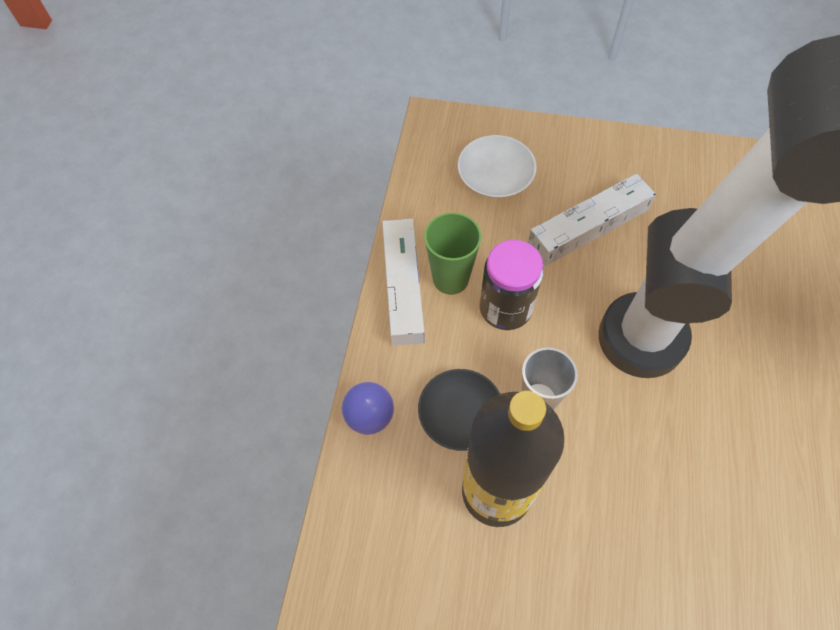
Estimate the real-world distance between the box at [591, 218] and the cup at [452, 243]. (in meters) 0.208
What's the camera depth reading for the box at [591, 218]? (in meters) 0.981
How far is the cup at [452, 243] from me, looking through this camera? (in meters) 0.955
